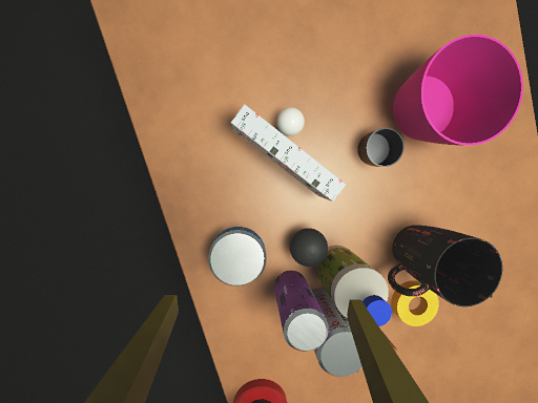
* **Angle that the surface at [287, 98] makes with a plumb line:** 90°
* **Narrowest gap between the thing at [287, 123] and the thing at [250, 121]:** 1 cm
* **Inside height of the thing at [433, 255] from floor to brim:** 12 cm
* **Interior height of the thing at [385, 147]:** 4 cm
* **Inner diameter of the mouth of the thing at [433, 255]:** 8 cm
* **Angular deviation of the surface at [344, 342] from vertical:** 90°
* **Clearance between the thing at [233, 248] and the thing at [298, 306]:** 3 cm
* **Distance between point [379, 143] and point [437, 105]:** 11 cm
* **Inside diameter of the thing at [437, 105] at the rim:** 12 cm
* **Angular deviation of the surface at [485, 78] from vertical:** 9°
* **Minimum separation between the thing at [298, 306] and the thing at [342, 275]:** 2 cm
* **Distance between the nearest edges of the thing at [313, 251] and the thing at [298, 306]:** 2 cm
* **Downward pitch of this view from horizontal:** 82°
